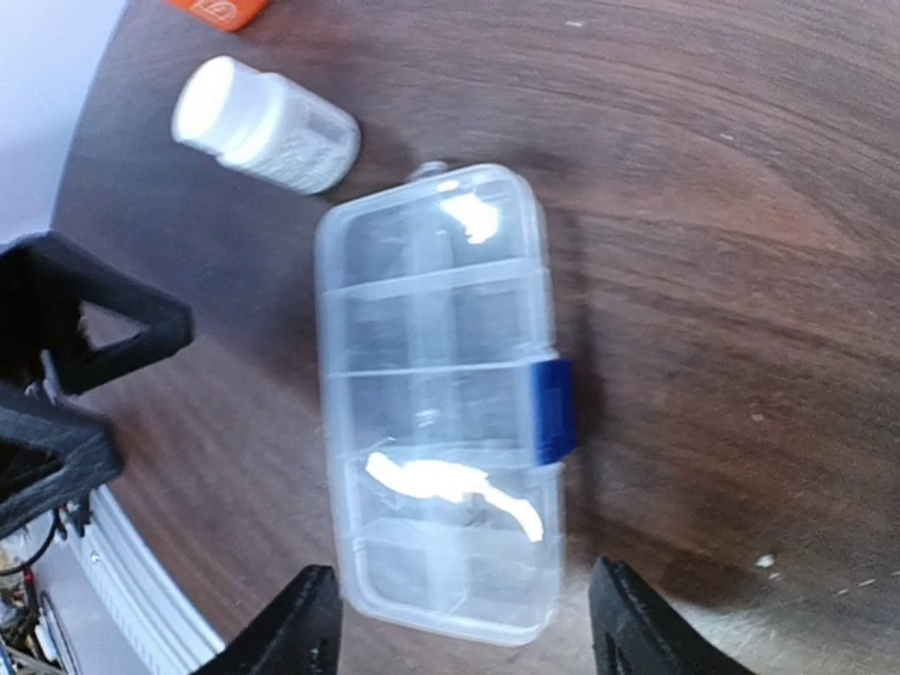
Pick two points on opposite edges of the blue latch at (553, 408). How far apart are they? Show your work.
Actual size: about 2.4 cm
Opposite edges: (551, 360), (557, 460)
Size in pixels = sqrt((557 - 551)^2 + (460 - 360)^2) = 100 px
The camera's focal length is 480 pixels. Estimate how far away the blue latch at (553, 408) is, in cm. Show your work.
Depth = focal length * actual size / size in pixels = 480 * 2.4 / 100 = 11.5 cm
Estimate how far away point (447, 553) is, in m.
0.129
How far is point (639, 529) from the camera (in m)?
0.115
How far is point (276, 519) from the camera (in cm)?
18.0
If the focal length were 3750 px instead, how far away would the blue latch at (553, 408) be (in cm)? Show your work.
Depth = focal length * actual size / size in pixels = 3750 * 2.4 / 100 = 90.0 cm
